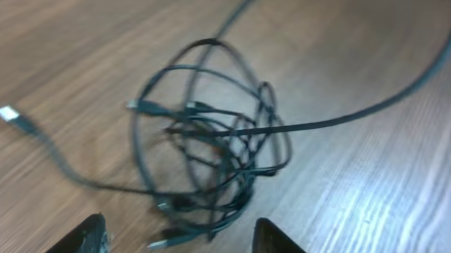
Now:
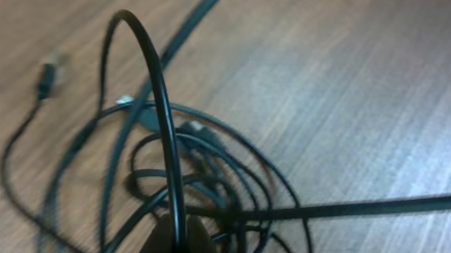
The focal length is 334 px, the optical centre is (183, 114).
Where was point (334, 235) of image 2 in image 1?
[269, 185]
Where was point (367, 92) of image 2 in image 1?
[298, 105]
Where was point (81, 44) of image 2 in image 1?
[123, 44]
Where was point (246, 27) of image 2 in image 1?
[227, 51]
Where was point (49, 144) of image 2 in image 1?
[100, 102]
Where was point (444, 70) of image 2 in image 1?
[348, 99]
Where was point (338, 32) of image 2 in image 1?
[285, 64]
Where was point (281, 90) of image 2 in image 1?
[245, 94]
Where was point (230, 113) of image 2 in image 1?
[212, 102]
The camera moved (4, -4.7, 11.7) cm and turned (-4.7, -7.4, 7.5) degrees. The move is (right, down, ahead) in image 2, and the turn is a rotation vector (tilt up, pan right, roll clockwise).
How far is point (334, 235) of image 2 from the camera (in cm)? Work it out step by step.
In image 1: (269, 185)
Lens distortion: small
Without the rotation = (269, 185) rotated by (4.7, 7.4, -7.5) degrees = (322, 144)
Shift in y = 144 - 235 = -91 px
Pixels from centre = 144 - 114 = 30 px
Depth = (focal length · move down - pixels from centre · move ahead) / shift = (334 · (-4.7) - 30 · 11.7) / (-91) = (-1569.8 - 351) / (-91) = -1920.8 / (-91) = 21.1 cm
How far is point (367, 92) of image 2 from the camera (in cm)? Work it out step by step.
In image 1: (298, 105)
Lens distortion: small
Without the rotation = (298, 105) rotated by (4.7, 7.4, -7.5) degrees = (346, 57)
Shift in y = 57 - 92 = -35 px
Pixels from centre = 57 - 114 = -57 px
Depth = (focal length · move down - pixels from centre · move ahead) / shift = (334 · (-4.7) - (-57) · 11.7) / (-35) = (-1569.8 - (-666.9)) / (-35) = -902.9 / (-35) = 25.8 cm
